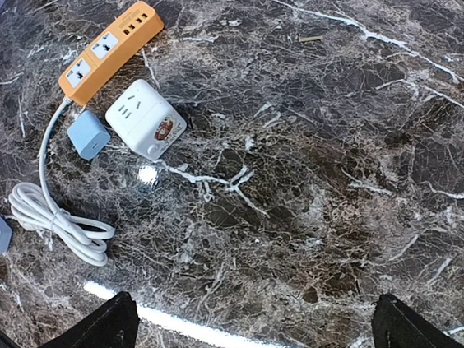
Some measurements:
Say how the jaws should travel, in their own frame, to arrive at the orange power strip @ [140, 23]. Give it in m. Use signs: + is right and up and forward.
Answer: (-0.148, 0.124, 0.293)
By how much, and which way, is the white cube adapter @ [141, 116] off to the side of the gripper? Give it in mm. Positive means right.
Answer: -109
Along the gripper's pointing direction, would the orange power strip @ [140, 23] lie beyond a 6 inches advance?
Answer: yes
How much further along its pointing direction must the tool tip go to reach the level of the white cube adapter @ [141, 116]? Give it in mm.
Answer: 185
